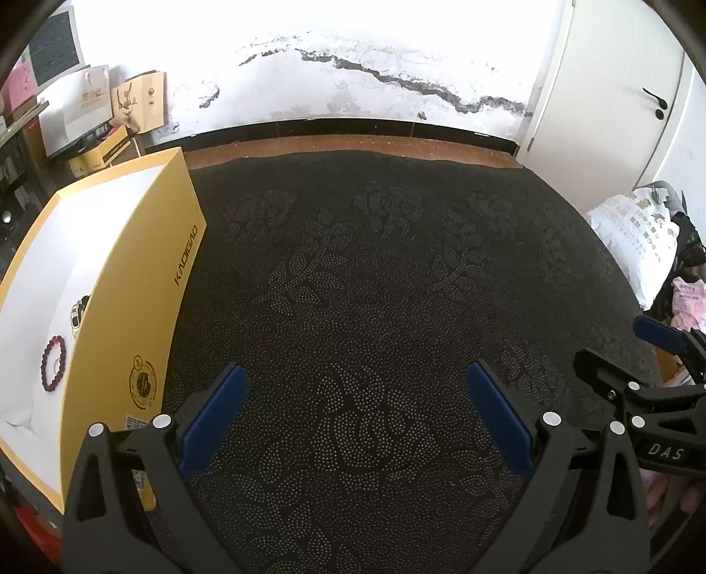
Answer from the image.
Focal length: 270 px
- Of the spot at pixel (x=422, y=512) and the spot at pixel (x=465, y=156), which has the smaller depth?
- the spot at pixel (x=422, y=512)
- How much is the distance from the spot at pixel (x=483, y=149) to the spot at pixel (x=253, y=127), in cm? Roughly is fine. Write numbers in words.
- one hundred forty-seven centimetres
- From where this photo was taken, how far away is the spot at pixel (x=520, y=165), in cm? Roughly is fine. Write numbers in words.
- one hundred forty-six centimetres
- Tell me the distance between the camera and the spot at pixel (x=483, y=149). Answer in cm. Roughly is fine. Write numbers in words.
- one hundred fifty-two centimetres
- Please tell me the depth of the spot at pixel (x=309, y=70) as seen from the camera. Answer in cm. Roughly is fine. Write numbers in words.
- one hundred five centimetres
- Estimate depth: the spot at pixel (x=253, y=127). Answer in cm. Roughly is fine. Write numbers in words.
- one hundred twenty-six centimetres
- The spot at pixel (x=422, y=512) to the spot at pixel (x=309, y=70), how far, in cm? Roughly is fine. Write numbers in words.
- one hundred fifty-nine centimetres
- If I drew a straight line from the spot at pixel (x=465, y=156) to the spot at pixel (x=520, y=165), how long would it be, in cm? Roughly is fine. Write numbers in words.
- forty-seven centimetres
